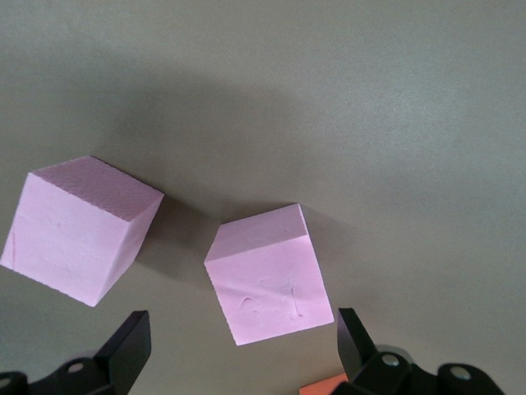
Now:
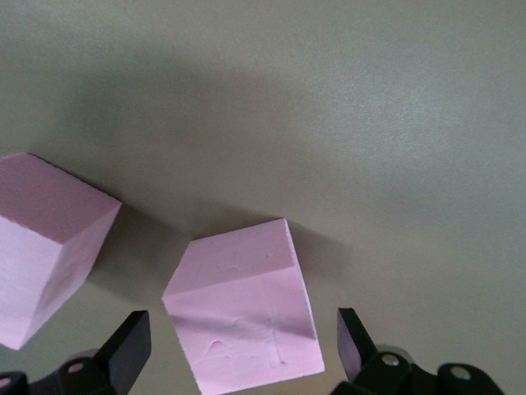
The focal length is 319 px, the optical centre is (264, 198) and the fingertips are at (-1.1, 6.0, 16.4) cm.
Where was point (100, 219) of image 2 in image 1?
[151, 206]
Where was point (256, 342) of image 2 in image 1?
[278, 298]
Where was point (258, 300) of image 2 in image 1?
[279, 263]
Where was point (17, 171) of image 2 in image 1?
[87, 169]
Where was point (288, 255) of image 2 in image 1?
[302, 228]
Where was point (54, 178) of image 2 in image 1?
[112, 174]
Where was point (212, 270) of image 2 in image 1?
[241, 242]
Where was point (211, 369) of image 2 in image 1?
[243, 321]
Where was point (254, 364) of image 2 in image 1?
[277, 316]
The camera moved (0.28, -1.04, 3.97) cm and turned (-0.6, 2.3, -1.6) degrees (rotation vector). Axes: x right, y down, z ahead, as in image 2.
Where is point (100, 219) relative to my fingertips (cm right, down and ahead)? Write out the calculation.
Match in image 1: (151, 206)
Lens distortion: small
Without the rotation = (151, 206) rotated by (0.6, -2.3, 1.6) degrees = (136, 199)
Disparity in x = 136 - 100 = 36 px
Pixels from centre = 136 - 264 = -128 px
Depth = (focal length · move right - pixels from centre · move ahead) / disparity = (319 · 0.28 - (-128) · 3.97) / 36 = (89.32 - (-508.16)) / 36 = 597.48 / 36 = 16.6 cm
Right of the camera = (x - centre x) · depth / focal length = (100 - 264) · 16.6 / 319 = -8.5 cm
Down from the camera = (y - centre y) · depth / focal length = (219 - 198) · 16.6 / 319 = 1.1 cm
From the fingertips = (right, down, depth) - fingertips = (-8.5, 1.1, 16.6) - (-1.1, 6.0, 16.4) = (-7.4, -4.9, 0.2) cm
Is that point where the fingertips would close? no
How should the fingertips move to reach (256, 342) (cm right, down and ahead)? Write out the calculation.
Match in image 1: (278, 298)
Lens distortion: small
Without the rotation = (278, 298) rotated by (0.6, -2.3, 1.6) degrees = (262, 294)
Disparity in y = 294 - 342 = -48 px
Pixels from centre = 294 - 198 = 96 px
Depth = (focal length · move down - pixels from centre · move ahead) / disparity = (319 · (-1.04) - 96 · 3.97) / (-48) = (-331.76 - 381.12) / (-48) = -712.88 / (-48) = 14.9 cm
Right of the camera = (x - centre x) · depth / focal length = (256 - 264) · 14.9 / 319 = -0.4 cm
Down from the camera = (y - centre y) · depth / focal length = (342 - 198) · 14.9 / 319 = 6.7 cm
From the fingertips = (right, down, depth) - fingertips = (-0.4, 6.7, 14.9) - (-1.1, 6.0, 16.4) = (0.7, 0.7, -1.5) cm
Is that point where the fingertips would close? yes
